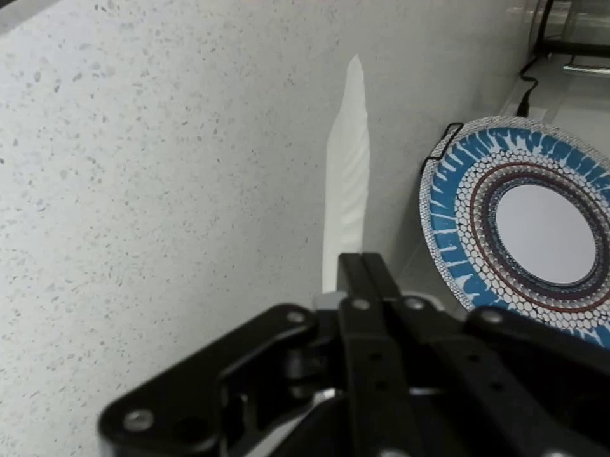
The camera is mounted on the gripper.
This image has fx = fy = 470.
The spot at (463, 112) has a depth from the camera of 829 millimeters.
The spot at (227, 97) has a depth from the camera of 319 millimeters.
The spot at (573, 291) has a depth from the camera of 715 millimeters.
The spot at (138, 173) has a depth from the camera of 275 millimeters.
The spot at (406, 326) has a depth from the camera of 119 millimeters.
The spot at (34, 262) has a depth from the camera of 234 millimeters.
